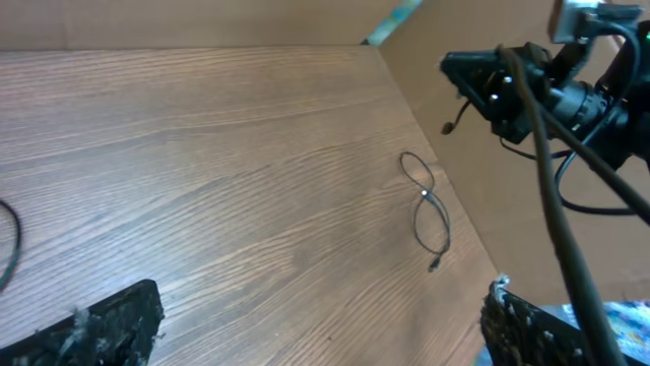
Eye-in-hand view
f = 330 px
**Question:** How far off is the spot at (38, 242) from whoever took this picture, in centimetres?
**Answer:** 39.2

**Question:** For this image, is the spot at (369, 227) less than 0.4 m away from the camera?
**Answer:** No

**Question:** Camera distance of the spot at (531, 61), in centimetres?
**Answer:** 30.9

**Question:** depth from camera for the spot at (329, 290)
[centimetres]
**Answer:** 58.2

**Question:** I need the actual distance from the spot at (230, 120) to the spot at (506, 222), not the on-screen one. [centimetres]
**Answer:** 70.5

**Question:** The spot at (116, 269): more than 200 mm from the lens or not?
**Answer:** Yes

